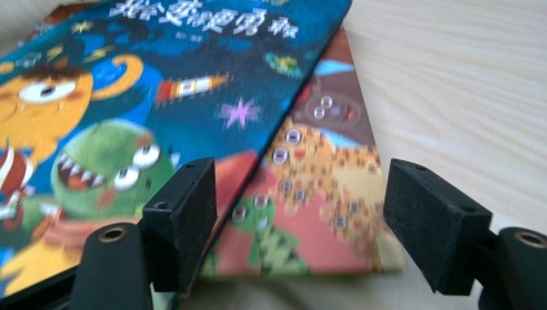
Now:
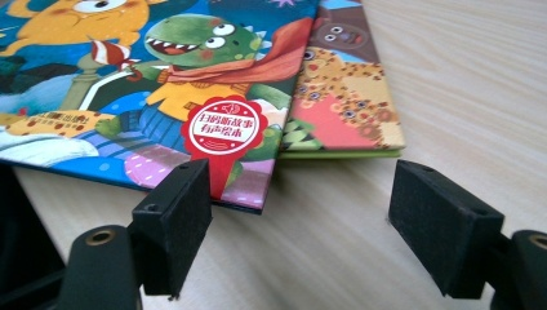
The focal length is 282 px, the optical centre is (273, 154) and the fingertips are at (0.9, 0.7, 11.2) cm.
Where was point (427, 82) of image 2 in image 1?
[431, 151]
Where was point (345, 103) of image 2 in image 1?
[335, 207]
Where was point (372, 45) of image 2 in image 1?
[366, 122]
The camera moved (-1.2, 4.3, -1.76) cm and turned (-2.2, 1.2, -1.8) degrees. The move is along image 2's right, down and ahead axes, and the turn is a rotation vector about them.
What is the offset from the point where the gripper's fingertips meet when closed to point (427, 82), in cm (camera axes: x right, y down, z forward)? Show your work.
Same point in image 1: (431, 151)
Lens distortion: small
With the camera's turn undone = (431, 151) rotated by (2.2, -1.2, 1.8) degrees = (424, 145)
Parallax in y = 145 − 82 = 63 px
Pixels from centre = 145 − 154 = -9 px
Depth = (focal length × move down − pixels from centre × move ahead) / parallax = (282 × 4.3 − (-9) × (-1.76)) / 63 = (1212.6 − 15.84) / 63 = 1196.76 / 63 = 19.0 cm
Right of the camera ≈ 10.6 cm
Down from the camera ≈ -4.9 cm
Offset = (right, down, depth) − fingertips = (10.6, -4.9, 19.0) − (0.9, 0.7, 11.2) = (9.7, -5.6, 7.8) cm
Between the fingers? no
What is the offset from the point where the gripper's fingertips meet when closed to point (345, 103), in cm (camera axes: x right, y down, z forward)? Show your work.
Same point in image 1: (335, 207)
Lens distortion: small
With the camera's turn undone = (335, 207) rotated by (2.2, -1.2, 1.8) degrees = (327, 197)
Parallax in y = 197 − 103 = 94 px
Pixels from centre = 197 − 154 = 43 px
Depth = (focal length × move down − pixels from centre × move ahead) / parallax = (282 × 4.3 − 43 × (-1.76)) / 94 = (1212.6 − (-75.68)) / 94 = 1288.28 / 94 = 13.7 cm
Right of the camera = (x − centre x) × depth / focal length = (345 − 273) × 13.7 / 282 = 3.5 cm
Down from the camera = (y − centre y) × depth / focal length = (103 − 154) × 13.7 / 282 = -2.5 cm
Offset = (right, down, depth) − fingertips = (3.5, -2.5, 13.7) − (0.9, 0.7, 11.2) = (2.6, -3.2, 2.5) cm
Between the fingers? no
